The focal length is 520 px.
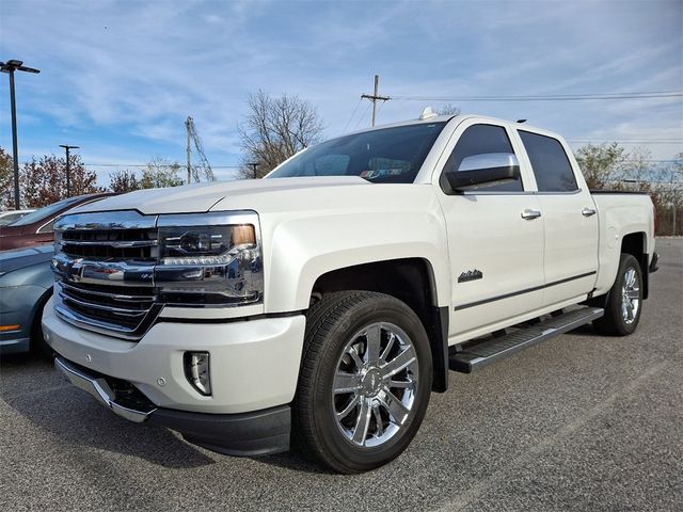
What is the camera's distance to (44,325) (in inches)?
115

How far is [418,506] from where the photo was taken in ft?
7.51

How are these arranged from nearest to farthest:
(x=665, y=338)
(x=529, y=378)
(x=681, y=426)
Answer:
1. (x=681, y=426)
2. (x=529, y=378)
3. (x=665, y=338)

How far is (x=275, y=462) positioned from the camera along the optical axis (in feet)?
8.79

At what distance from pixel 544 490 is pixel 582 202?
2.70 m

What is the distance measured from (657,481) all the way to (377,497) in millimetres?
1355

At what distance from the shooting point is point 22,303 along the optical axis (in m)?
4.15

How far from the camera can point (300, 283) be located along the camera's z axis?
2.21 m

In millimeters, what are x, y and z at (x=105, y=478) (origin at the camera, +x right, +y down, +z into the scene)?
(-1161, 1093, 2539)

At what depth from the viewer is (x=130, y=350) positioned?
2197 mm

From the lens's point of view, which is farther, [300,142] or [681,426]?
[300,142]

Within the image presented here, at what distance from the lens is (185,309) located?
83.2 inches

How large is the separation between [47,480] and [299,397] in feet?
4.47

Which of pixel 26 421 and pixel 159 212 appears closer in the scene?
pixel 159 212

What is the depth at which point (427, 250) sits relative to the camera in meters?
2.77

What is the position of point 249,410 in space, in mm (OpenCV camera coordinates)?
(-383, 640, 2146)

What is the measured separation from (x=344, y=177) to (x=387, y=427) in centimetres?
145

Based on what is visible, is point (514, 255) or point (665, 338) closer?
point (514, 255)

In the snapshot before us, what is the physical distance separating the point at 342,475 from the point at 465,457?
27.1 inches

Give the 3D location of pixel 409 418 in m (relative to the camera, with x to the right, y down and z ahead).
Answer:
(0.35, 0.85, 2.70)

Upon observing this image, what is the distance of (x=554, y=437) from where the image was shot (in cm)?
296

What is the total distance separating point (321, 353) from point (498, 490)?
3.49 feet

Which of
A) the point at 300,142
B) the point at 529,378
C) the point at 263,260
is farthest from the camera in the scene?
the point at 300,142
